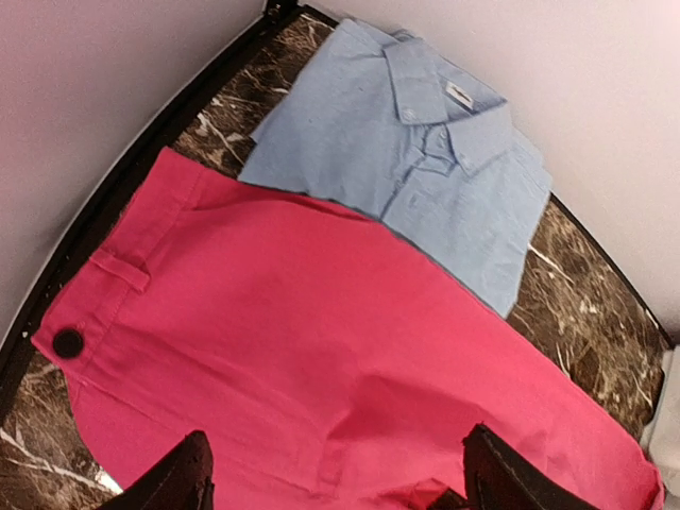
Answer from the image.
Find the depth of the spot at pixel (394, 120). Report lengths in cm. The camera is 28.6 cm from the spot at pixel (394, 120).
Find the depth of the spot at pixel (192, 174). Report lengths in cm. The camera is 26.8 cm from the spot at pixel (192, 174).
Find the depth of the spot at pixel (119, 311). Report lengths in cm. The camera is 20.8 cm from the spot at pixel (119, 311).
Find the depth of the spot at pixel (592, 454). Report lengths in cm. The camera is 35.7 cm from the spot at pixel (592, 454).
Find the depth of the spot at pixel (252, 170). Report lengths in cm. The camera is 26.9 cm from the spot at pixel (252, 170).
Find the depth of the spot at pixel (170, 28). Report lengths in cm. The camera is 24.4 cm from the spot at pixel (170, 28).
